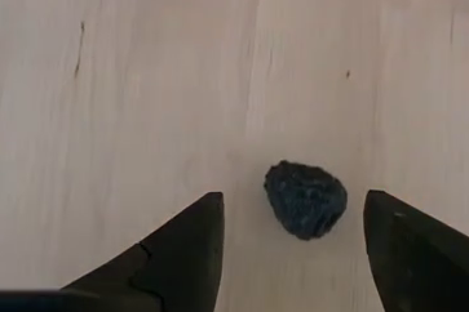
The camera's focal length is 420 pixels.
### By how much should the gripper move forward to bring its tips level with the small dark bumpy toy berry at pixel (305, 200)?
23 mm

